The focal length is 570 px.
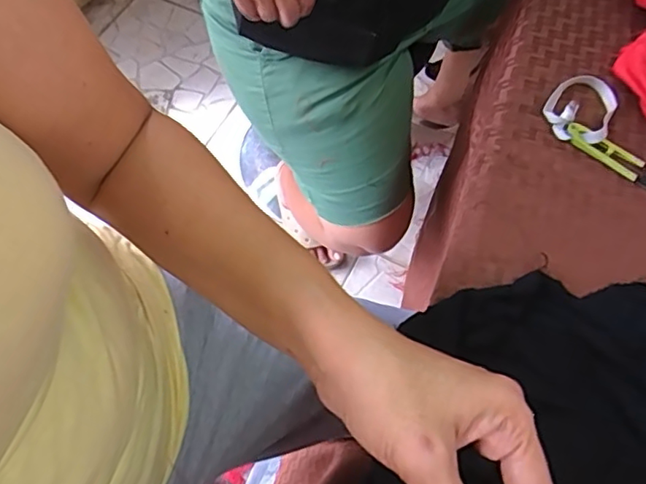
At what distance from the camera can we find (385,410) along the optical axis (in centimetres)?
24.5

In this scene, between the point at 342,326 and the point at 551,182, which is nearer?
the point at 342,326

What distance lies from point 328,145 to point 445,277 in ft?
1.075

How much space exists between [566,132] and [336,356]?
34.8 centimetres

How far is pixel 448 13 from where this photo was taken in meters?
0.765

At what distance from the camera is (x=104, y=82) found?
31.8cm

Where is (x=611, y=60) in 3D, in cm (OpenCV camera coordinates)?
(27.4, -17.3, 54.6)

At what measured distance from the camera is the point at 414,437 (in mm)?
239

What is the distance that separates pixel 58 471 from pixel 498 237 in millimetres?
343

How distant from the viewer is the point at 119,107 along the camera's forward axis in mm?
334

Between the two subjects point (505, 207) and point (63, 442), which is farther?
point (505, 207)

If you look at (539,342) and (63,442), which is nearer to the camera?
(63,442)

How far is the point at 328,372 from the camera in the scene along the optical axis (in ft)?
0.862

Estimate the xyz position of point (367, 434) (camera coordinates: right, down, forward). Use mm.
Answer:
(19, 82, 248)

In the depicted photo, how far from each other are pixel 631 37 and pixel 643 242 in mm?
227

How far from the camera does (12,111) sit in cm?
27.4

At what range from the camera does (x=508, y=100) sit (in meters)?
0.521

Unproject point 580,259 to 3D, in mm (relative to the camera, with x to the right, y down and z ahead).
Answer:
(197, 13, 445)

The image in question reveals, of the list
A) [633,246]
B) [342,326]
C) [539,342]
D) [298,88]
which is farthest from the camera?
[298,88]

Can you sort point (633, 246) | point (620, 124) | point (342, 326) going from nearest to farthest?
1. point (342, 326)
2. point (633, 246)
3. point (620, 124)

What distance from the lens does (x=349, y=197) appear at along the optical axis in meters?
0.755

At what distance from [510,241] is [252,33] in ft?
1.191

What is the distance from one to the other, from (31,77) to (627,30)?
1.797 feet
